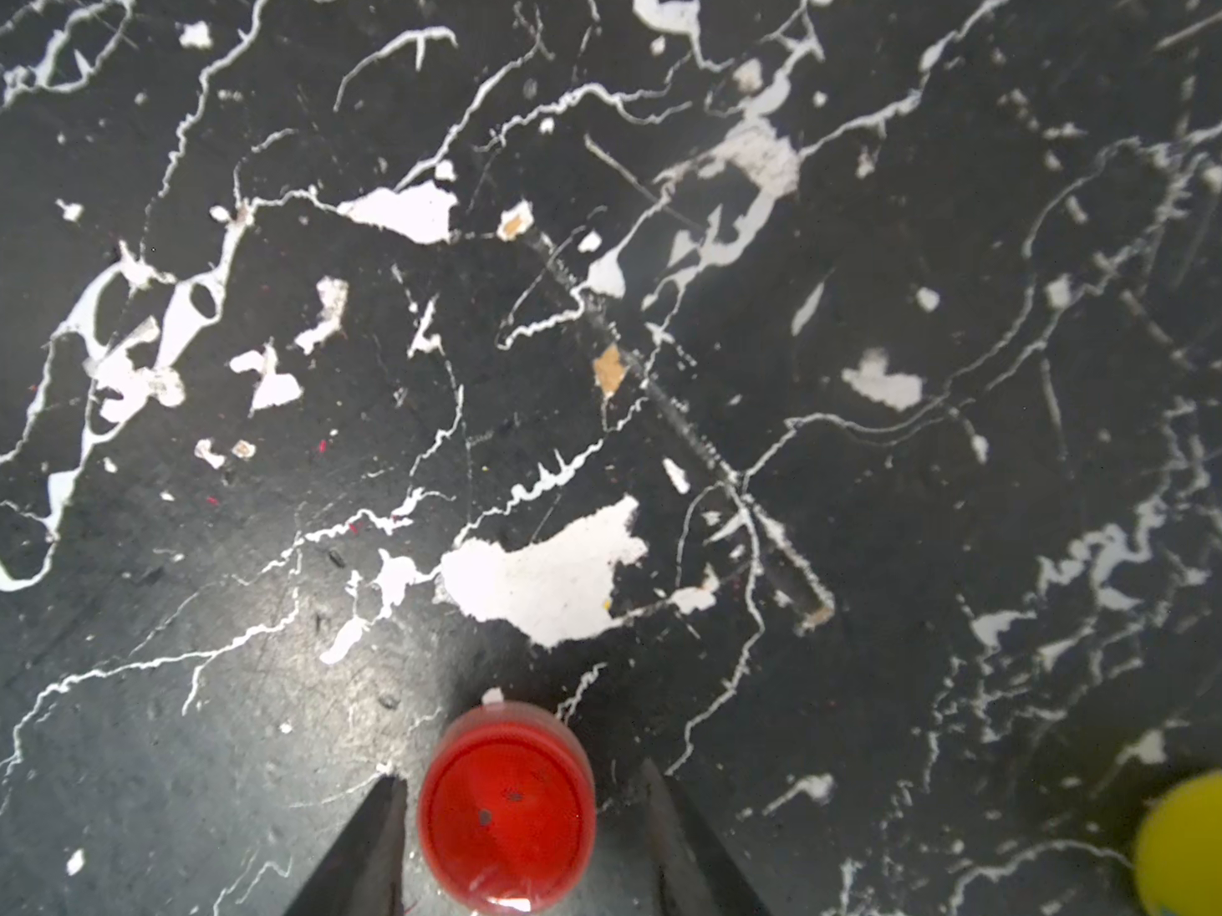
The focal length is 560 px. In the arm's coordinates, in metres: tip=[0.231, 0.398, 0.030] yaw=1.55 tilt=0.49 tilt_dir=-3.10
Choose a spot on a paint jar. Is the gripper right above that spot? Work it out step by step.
Paint jar: at (510, 784)
Going straight down, the gripper lands at: (532, 802)
Offset right in the image ≈ -0.004 m
Offset up in the image ≈ 0.003 m
Image right, in the arm's axes = (cos(yaw), sin(yaw)) = (cos(1.55), sin(1.55)) = (0.021, 1.000)
Image up, in the arm's axes = (-sin(yaw), cos(yaw)) = (-1.000, 0.021)
Move = offset right × image right + offset up × image up = -0.004 × (0.021, 1.000) + 0.003 × (-1.000, 0.021) = (-0.003, -0.004) m
Target = tip + move = (0.231, 0.398) + (-0.003, -0.004) = (0.228, 0.394) m
Length of the move = √((-0.003)² + (-0.004)²) = 0.005 m
Lined up (within 0.02 m)? 0.005 < 0.02, so yes
